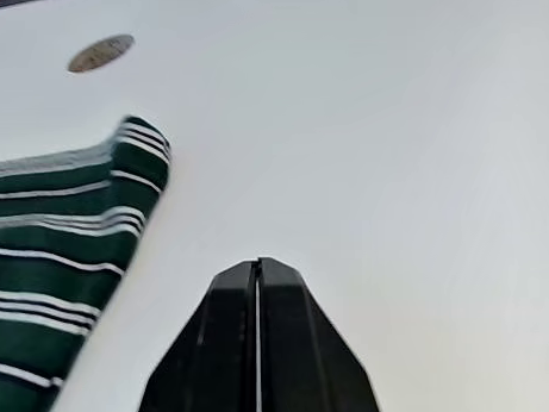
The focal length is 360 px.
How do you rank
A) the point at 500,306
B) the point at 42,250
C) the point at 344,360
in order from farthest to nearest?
the point at 42,250, the point at 500,306, the point at 344,360

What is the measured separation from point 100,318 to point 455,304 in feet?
0.475

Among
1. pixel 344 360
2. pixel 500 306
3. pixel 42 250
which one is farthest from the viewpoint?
pixel 42 250

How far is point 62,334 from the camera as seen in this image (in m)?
0.147

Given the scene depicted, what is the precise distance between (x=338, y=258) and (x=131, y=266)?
98 millimetres

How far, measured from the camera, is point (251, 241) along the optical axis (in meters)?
0.169

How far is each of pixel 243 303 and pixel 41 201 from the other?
185mm

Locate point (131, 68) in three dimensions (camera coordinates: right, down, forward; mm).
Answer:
(-122, -116, 313)

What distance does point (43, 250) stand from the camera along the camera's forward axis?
0.178m

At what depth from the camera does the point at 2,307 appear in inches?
6.27

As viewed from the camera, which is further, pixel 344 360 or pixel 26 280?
pixel 26 280

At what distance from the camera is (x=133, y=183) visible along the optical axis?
195 mm

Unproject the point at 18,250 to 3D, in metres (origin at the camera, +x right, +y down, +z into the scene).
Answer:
(-0.131, 0.023, 0.182)

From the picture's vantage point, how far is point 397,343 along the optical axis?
126 mm

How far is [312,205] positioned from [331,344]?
11.3 centimetres

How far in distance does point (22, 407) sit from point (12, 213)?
11.8 centimetres

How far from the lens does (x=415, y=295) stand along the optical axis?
13.6 centimetres

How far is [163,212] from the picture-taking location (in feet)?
0.625

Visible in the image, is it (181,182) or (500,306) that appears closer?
(500,306)

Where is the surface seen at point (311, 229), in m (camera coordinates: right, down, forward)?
(0.017, 0.011, 0.167)

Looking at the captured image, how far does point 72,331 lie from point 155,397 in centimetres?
11.1

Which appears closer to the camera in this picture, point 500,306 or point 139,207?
point 500,306

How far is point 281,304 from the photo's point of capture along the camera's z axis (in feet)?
0.242
